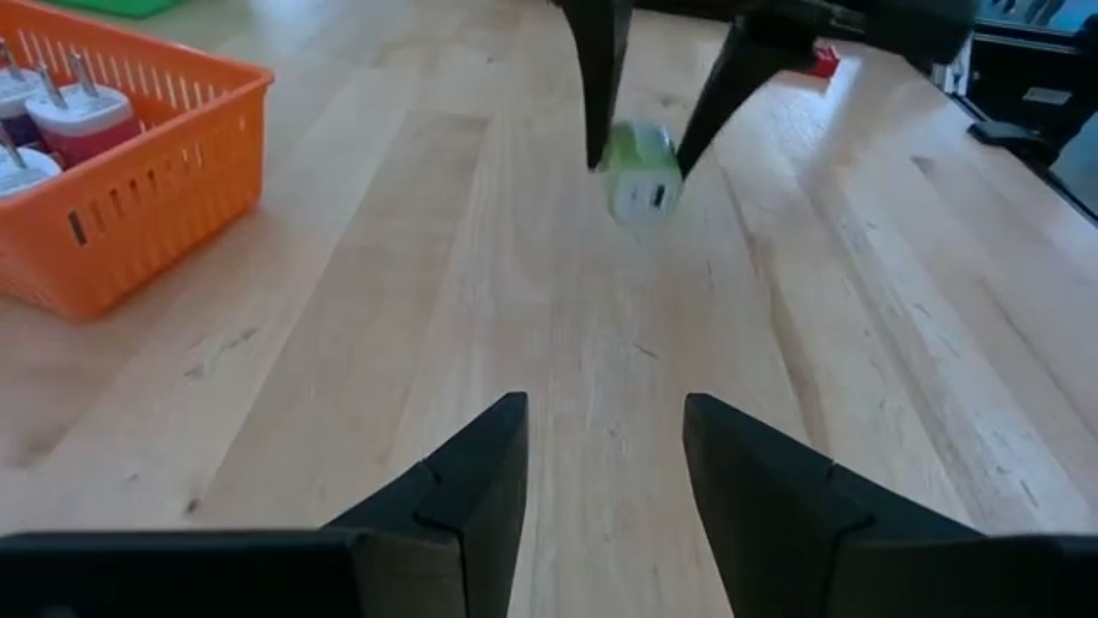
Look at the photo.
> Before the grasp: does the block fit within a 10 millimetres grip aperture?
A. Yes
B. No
B.
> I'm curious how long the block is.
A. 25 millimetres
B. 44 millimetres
B.
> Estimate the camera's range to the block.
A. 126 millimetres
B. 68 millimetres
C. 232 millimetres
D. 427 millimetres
C.
